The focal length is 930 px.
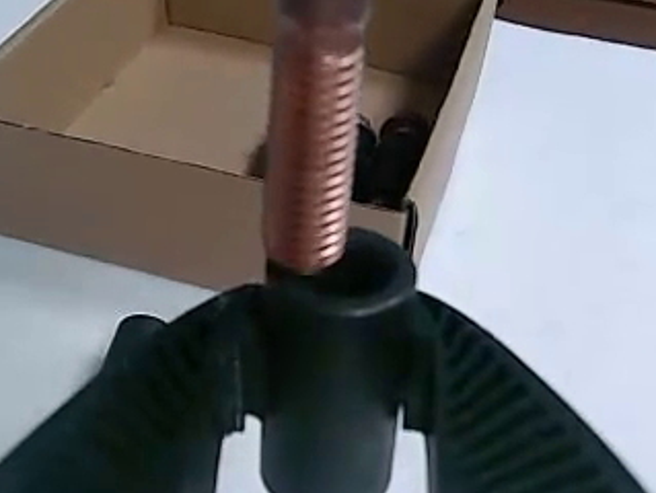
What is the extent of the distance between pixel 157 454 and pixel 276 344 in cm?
2.9

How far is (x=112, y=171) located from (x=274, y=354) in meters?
0.160

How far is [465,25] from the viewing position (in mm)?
361

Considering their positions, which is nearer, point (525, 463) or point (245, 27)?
point (525, 463)

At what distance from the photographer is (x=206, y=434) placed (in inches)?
4.15

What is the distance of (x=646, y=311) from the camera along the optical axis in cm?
29.6

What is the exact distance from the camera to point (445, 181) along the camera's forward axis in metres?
0.320

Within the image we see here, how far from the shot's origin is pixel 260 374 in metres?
0.127

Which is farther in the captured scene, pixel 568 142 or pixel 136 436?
pixel 568 142

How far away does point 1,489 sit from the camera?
0.092 m

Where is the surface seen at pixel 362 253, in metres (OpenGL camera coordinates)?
(0.005, -0.001, -0.129)

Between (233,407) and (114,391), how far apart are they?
0.016 metres

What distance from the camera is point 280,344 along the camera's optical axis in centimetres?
12.4

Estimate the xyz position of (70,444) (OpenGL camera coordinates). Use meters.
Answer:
(-0.027, -0.021, -0.100)

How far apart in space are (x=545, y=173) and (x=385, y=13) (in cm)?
9.2

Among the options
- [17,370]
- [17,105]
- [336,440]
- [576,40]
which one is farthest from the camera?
[576,40]

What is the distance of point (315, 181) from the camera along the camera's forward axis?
4.43 inches

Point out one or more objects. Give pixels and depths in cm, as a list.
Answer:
- sleeve [336, 444]: 13.0 cm
